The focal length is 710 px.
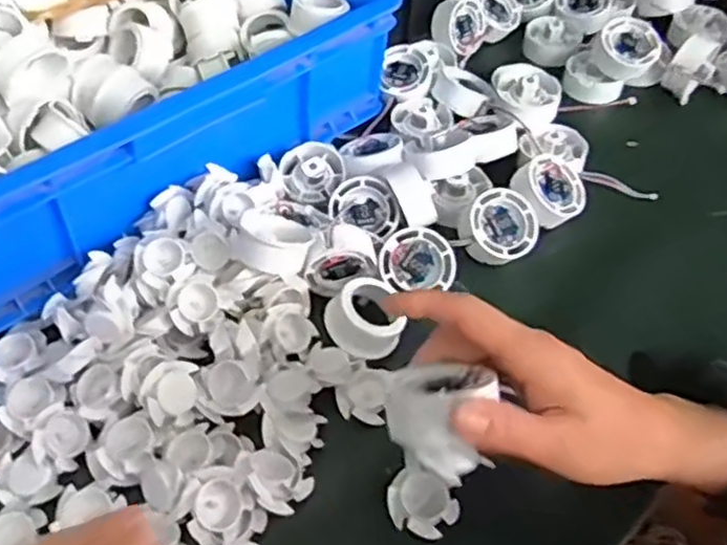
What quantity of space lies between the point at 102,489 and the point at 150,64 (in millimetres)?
329

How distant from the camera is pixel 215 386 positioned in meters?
0.451

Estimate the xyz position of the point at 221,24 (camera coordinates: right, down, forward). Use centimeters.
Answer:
(-12.4, -21.7, 59.6)

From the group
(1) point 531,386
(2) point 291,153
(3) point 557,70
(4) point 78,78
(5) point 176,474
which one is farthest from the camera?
(3) point 557,70

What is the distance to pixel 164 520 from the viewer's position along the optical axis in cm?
41.6

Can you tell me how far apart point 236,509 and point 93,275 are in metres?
0.186

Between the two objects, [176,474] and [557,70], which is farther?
[557,70]

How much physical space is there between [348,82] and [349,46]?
4.2cm

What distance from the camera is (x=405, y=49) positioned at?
0.649 metres

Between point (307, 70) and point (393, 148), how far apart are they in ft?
0.316

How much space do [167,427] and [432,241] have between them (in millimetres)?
223

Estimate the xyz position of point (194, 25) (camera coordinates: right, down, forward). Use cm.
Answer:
(-14.8, -21.6, 59.4)

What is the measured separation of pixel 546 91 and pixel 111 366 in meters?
0.425

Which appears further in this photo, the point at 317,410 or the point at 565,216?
the point at 565,216

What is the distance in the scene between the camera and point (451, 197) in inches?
22.76

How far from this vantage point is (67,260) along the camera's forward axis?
49.8 centimetres

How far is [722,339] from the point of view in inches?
22.31

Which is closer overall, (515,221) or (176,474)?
(176,474)

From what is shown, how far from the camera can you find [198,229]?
501 millimetres

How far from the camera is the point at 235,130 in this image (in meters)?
0.551

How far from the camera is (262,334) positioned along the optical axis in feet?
1.583

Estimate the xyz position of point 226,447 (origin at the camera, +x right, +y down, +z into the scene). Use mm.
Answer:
(-87, 109, 449)

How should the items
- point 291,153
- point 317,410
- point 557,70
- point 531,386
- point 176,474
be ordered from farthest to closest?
point 557,70 → point 291,153 → point 317,410 → point 176,474 → point 531,386
